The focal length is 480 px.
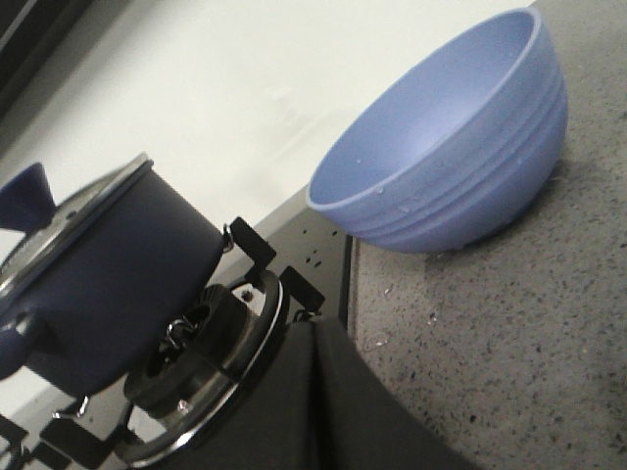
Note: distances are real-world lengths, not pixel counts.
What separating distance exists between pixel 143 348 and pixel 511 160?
235 mm

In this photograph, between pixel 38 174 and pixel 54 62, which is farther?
pixel 54 62

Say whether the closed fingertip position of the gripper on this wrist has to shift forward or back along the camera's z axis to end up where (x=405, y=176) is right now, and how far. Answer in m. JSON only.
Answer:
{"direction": "forward", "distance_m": 0.077}

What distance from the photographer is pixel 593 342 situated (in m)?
0.166

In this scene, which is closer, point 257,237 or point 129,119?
point 257,237

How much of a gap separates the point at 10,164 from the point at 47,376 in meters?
0.427

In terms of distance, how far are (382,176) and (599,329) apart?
0.582 feet

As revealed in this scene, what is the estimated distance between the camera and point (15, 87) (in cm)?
51.7

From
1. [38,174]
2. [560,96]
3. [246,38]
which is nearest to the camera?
[560,96]

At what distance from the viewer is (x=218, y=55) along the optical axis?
21.63 inches

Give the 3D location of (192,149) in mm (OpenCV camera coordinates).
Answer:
(-155, -94, 598)

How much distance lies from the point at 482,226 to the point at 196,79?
1.435 feet

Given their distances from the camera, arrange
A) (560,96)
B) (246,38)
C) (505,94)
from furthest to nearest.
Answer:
(246,38) > (560,96) > (505,94)

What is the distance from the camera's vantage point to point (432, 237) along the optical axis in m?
0.224

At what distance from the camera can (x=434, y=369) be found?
0.210 m

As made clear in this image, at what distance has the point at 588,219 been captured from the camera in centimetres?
20.8

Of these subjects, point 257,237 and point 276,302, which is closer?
point 276,302

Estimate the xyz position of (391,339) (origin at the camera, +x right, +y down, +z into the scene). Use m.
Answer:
(0.038, 0.059, 0.247)

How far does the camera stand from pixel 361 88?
1.829 ft

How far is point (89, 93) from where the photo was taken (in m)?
0.575

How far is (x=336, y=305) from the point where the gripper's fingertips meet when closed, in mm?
185

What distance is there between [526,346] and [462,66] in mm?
179

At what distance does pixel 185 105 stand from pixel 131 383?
34.4cm

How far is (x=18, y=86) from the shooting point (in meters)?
0.522

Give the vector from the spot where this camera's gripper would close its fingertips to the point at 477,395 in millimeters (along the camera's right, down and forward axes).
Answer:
(61, 33, 67)

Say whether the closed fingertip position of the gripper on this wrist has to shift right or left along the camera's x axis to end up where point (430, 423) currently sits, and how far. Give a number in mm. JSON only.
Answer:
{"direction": "right", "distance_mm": 44}

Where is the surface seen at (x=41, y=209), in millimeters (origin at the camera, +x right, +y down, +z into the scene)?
(-189, -11, 331)
